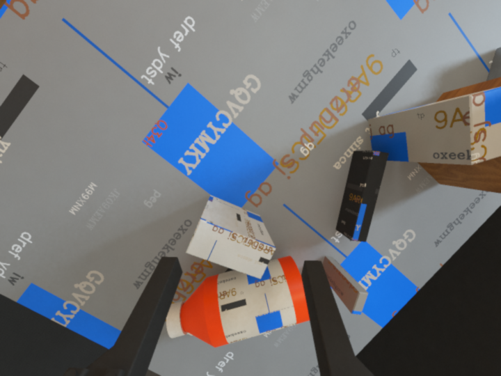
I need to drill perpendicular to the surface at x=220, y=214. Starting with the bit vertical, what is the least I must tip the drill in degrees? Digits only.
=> 90
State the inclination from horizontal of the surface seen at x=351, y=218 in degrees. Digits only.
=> 90
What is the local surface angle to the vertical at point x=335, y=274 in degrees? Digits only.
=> 0
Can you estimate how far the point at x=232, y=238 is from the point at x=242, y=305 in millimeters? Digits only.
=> 80
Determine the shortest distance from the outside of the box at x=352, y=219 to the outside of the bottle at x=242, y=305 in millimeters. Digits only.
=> 65
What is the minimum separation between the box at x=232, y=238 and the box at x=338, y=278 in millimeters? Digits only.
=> 99
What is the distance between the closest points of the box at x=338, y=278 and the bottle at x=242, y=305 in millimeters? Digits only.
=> 37
